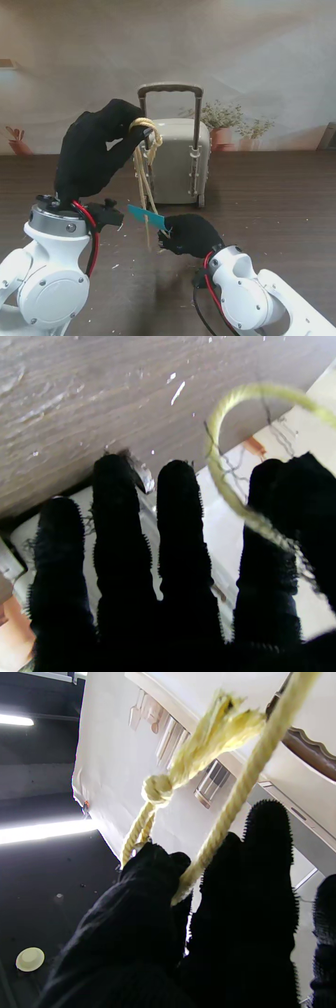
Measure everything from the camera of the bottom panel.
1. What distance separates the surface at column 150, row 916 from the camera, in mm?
65 millimeters
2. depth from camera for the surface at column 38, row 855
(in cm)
240 centimeters
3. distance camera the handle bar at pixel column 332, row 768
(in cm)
19 centimeters
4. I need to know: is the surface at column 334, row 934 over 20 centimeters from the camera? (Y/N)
N
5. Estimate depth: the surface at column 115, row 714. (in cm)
79 centimeters
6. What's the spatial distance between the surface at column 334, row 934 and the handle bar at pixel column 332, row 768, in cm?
16 centimeters
